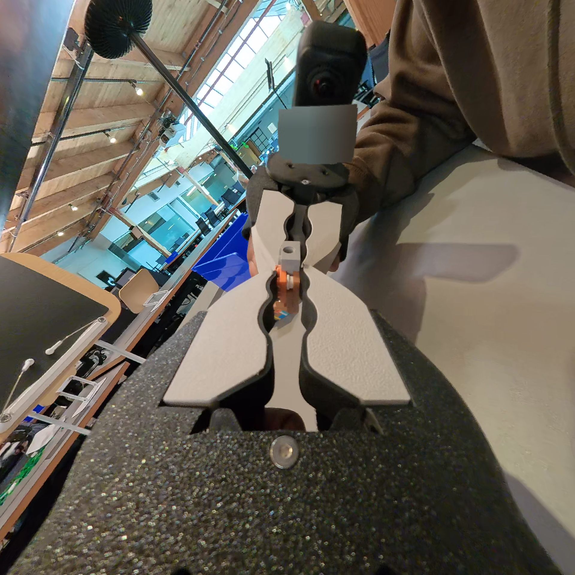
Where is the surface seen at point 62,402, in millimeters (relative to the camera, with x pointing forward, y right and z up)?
(1723, -1609, -822)

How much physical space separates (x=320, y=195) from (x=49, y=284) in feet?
1.925

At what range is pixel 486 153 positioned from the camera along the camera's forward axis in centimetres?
29.3

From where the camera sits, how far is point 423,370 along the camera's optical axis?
0.071 m

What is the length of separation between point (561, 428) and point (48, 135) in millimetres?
5506

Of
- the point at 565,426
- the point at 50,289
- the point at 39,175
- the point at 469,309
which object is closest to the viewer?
the point at 565,426

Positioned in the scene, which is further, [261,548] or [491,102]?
[491,102]

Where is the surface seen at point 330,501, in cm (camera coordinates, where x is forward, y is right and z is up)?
(4.3, 0.8, -3.8)

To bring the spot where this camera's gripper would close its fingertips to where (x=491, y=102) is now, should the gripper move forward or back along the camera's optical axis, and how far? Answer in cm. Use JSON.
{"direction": "forward", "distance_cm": 7.4}

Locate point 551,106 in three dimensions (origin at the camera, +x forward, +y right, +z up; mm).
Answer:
(138, 151, 104)

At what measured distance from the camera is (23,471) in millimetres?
1345

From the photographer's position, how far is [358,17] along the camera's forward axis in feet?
4.134

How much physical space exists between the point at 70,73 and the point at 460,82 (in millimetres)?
4967

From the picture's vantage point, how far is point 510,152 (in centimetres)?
23.9

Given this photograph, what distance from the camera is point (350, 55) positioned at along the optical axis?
14.9 centimetres

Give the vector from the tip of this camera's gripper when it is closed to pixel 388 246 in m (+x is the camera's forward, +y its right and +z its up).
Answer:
(0.153, 0.126, 0.041)

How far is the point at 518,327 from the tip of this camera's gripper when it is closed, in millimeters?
150

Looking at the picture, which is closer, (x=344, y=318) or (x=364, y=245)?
(x=344, y=318)

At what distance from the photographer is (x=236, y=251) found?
0.658 metres

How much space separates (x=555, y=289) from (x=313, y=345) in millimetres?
177

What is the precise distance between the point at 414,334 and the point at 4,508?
1976mm

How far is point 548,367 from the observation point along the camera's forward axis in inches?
5.11

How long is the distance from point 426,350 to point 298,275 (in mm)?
123

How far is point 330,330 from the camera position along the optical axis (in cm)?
8.5

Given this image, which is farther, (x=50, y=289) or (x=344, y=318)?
(x=50, y=289)

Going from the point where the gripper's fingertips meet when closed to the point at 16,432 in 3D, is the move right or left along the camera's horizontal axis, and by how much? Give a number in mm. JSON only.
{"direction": "left", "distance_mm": 1763}

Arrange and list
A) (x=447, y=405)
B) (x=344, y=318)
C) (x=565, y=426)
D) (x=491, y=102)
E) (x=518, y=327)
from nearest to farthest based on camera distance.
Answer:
(x=447, y=405) → (x=344, y=318) → (x=565, y=426) → (x=518, y=327) → (x=491, y=102)
